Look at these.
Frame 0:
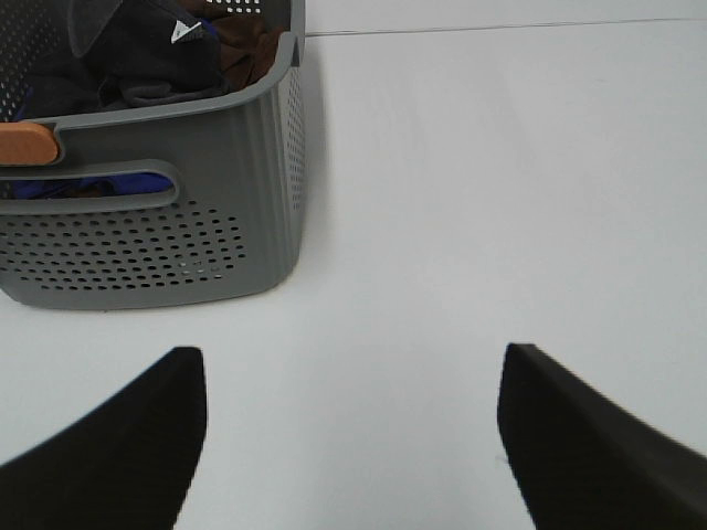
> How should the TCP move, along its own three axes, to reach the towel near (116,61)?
Left by 17.7 centimetres, up by 5.1 centimetres, forward by 35.0 centimetres.
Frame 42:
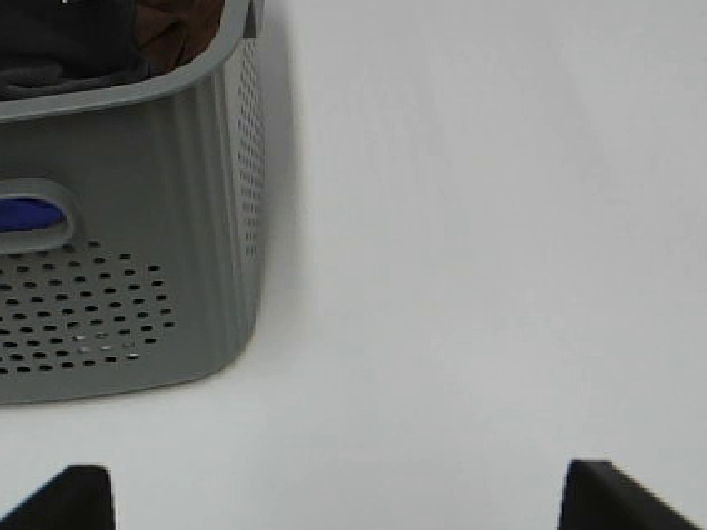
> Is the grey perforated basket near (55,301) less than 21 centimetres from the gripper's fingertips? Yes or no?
No.
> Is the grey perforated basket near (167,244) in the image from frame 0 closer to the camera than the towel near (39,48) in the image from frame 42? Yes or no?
Yes.
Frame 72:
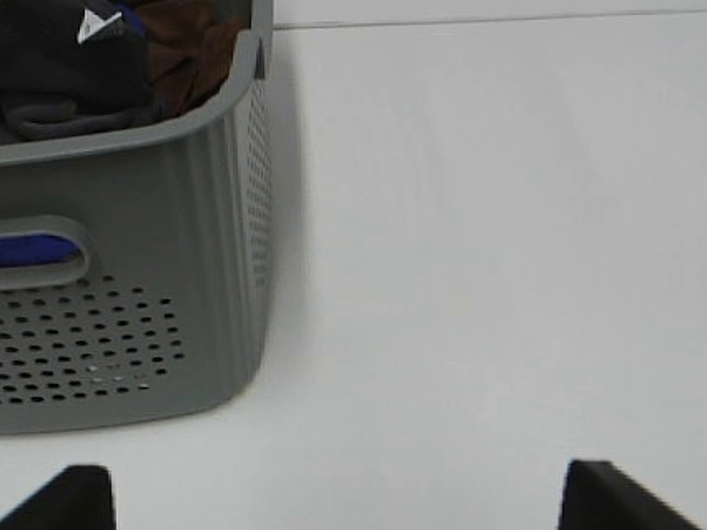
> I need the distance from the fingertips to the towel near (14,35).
Around 38.8 centimetres.
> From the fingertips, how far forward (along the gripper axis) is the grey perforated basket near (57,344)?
Around 24.9 centimetres.
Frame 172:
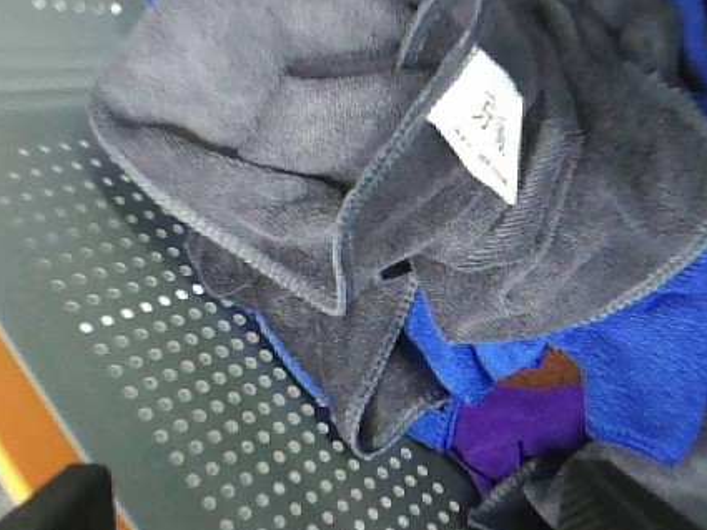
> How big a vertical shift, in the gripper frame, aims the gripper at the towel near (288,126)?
Up by 3.2 centimetres.
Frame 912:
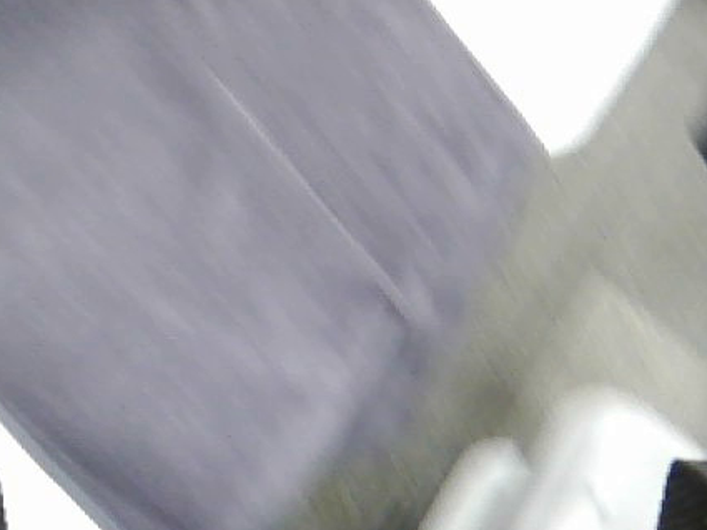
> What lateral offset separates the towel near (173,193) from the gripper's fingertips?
Left by 7.1 centimetres.
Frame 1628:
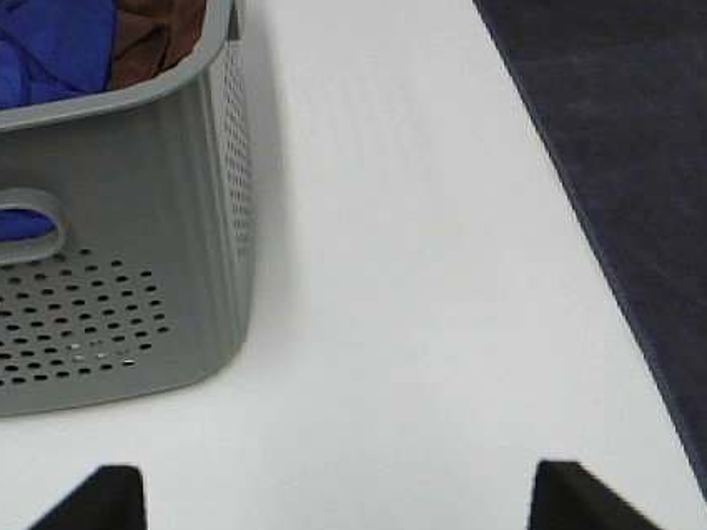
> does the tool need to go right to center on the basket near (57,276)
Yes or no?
No.
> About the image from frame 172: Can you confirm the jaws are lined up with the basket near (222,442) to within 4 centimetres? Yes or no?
No.
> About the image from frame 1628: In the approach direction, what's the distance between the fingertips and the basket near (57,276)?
Around 22.3 centimetres.
